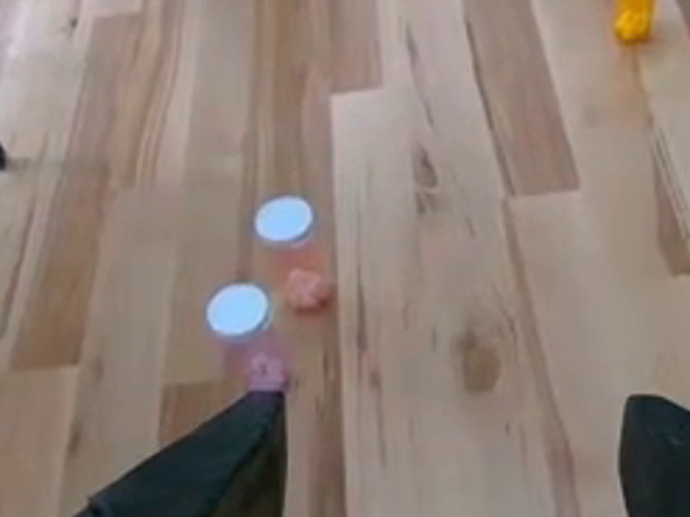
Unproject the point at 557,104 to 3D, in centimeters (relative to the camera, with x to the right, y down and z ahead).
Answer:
(12.4, -8.9, 52.3)

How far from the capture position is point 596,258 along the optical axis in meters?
0.450

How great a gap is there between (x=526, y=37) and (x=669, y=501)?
19.99 inches

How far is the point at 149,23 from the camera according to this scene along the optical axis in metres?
0.632

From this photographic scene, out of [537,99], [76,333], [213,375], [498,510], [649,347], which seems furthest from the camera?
[537,99]

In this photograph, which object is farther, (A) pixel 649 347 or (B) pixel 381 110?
(B) pixel 381 110

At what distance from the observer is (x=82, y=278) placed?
496mm

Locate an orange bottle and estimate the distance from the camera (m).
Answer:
(291, 252), 0.421 m

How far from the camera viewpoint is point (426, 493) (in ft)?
1.270

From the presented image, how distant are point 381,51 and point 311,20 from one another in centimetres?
6.1

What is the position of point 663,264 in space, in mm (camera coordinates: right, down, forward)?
(158, 3, 441)

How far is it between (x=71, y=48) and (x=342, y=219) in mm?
258

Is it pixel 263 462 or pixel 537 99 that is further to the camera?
pixel 537 99

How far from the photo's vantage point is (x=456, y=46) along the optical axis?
1.866 feet

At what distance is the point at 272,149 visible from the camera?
53.5 centimetres

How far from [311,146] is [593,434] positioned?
23.8 centimetres

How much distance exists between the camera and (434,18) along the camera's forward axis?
0.590m

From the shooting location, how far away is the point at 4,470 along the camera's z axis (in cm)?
42.7
